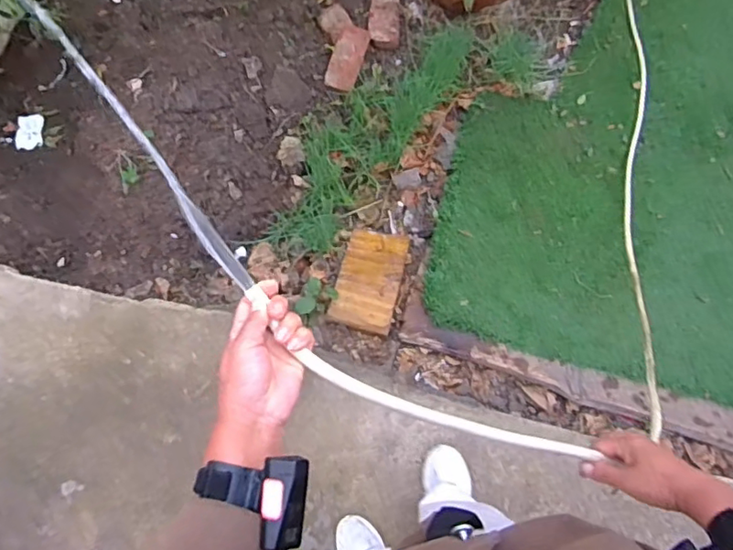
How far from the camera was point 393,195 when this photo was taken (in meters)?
1.861

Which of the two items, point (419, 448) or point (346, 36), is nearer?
point (419, 448)

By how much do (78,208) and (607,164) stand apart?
1737mm

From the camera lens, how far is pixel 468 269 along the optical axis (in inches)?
66.68

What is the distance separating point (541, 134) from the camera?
6.361ft

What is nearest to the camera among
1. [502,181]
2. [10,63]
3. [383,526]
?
[383,526]

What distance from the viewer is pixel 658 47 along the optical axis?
211.6 centimetres

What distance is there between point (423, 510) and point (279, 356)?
3.138ft

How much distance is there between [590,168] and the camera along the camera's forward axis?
6.273 ft

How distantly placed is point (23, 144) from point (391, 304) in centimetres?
141.1

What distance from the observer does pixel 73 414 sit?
1494 mm

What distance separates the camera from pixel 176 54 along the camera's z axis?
6.014ft

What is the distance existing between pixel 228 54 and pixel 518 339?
1.271m

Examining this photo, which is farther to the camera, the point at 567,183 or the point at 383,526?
the point at 567,183

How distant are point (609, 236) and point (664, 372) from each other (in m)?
0.414

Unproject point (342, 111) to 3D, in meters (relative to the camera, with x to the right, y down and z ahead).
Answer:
(-0.081, -0.549, 1.928)

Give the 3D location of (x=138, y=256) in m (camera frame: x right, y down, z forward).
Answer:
(-0.713, -0.057, 1.783)

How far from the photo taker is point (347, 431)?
4.914 feet

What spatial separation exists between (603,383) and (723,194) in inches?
32.30

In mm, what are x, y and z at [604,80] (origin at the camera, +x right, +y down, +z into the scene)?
(834, -682, 2059)

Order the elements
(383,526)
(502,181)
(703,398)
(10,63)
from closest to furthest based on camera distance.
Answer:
1. (383,526)
2. (703,398)
3. (502,181)
4. (10,63)

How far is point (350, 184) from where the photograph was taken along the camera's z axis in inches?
73.94

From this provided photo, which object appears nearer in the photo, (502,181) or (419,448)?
(419,448)
